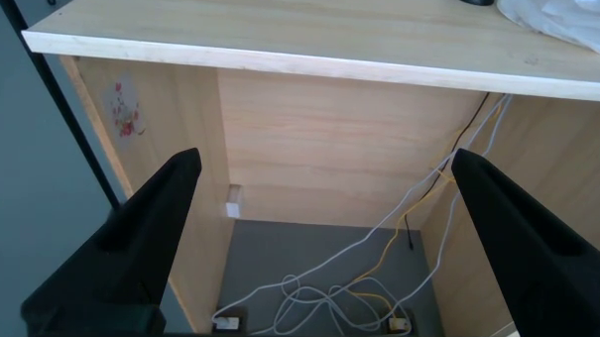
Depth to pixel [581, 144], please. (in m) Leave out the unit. 0.625
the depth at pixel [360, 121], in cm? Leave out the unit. 94.7
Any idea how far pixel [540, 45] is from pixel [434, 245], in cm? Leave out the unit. 94.7
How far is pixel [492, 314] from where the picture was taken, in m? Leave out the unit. 0.847
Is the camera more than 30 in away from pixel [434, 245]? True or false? True
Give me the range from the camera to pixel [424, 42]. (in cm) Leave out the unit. 29.8
